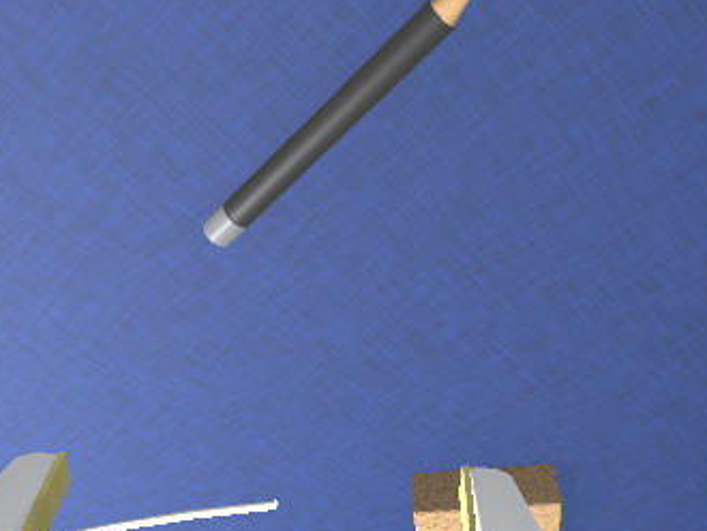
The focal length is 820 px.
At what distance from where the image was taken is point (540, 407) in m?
0.387

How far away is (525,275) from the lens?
0.346 m

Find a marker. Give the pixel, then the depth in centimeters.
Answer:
(341,112), 29.4 centimeters

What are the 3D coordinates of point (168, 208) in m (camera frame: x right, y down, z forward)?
(-0.074, -0.023, 0.332)

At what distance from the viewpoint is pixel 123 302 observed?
0.359m

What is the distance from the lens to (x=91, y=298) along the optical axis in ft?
1.174

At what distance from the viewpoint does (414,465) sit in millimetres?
411

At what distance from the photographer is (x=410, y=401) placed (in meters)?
0.387

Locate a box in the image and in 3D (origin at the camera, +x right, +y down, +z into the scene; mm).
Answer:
(446,521), at (45, 124, 394)

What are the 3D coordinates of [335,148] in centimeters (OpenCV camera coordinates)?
(-0.7, -4.4, 31.6)

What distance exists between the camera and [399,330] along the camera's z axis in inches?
14.33

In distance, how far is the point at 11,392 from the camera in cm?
38.9
